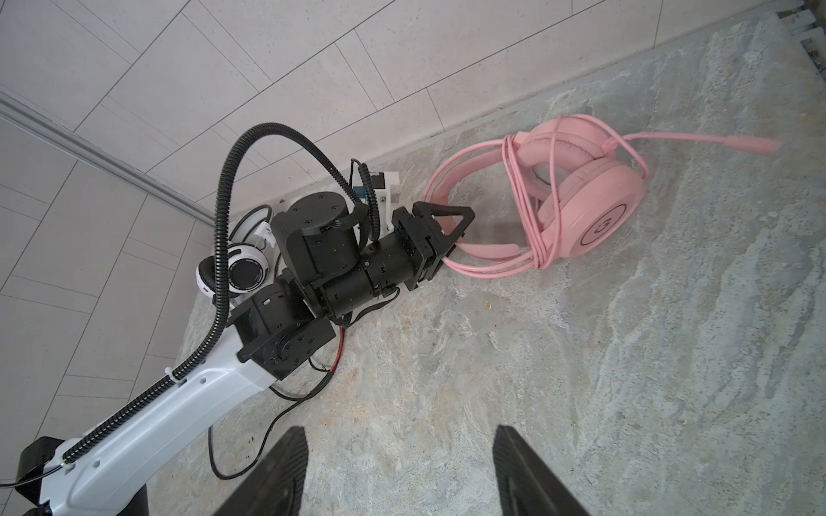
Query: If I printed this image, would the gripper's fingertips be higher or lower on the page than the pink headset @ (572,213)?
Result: In the image, the gripper's fingertips appear lower than the pink headset @ (572,213).
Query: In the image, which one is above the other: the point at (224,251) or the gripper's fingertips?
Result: The point at (224,251) appears above the gripper's fingertips in the image.
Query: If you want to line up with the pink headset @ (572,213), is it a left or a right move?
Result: Easy: right.
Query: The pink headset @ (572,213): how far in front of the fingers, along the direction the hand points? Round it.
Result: Roughly 19 centimetres.
